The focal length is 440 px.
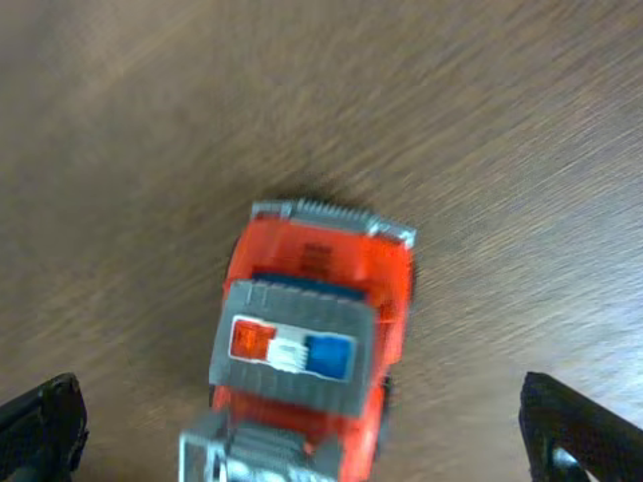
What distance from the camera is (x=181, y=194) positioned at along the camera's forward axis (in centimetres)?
17.7

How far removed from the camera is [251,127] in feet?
0.561

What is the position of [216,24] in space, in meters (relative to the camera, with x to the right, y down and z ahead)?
(-0.042, -0.086, 0.169)

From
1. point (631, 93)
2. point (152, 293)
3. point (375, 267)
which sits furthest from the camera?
point (152, 293)

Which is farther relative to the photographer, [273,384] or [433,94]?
[433,94]

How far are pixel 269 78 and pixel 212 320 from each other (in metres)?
0.102

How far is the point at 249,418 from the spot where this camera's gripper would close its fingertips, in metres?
0.020

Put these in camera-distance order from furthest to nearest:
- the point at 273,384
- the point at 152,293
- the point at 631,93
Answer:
1. the point at 152,293
2. the point at 631,93
3. the point at 273,384

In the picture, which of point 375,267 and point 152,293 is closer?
point 375,267

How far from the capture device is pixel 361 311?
10.7 centimetres

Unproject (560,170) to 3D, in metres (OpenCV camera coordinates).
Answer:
(0.085, -0.025, 0.160)

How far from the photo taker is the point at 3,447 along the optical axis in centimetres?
7.0

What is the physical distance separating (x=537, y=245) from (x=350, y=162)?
7.5 cm

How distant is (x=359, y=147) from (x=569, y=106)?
74 millimetres

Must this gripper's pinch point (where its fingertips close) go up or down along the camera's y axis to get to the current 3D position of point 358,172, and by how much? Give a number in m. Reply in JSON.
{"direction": "up", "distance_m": 0.061}

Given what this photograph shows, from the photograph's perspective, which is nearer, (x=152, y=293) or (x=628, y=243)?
(x=628, y=243)

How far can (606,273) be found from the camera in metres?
0.161

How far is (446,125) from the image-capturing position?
16.3cm

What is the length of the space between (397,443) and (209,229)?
116 millimetres

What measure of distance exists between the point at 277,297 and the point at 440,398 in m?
0.099

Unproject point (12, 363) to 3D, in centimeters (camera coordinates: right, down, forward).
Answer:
(-14.8, 5.9, 19.6)

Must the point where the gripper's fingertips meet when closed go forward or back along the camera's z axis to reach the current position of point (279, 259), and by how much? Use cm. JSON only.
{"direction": "forward", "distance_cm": 3.1}

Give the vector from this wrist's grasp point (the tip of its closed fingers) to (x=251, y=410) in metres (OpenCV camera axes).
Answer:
(-0.011, 0.008, 0.013)

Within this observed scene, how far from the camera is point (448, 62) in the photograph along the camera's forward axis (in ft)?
0.527

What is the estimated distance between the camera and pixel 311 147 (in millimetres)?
169

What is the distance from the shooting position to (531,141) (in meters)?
0.160

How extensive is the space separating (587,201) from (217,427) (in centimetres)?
14.4
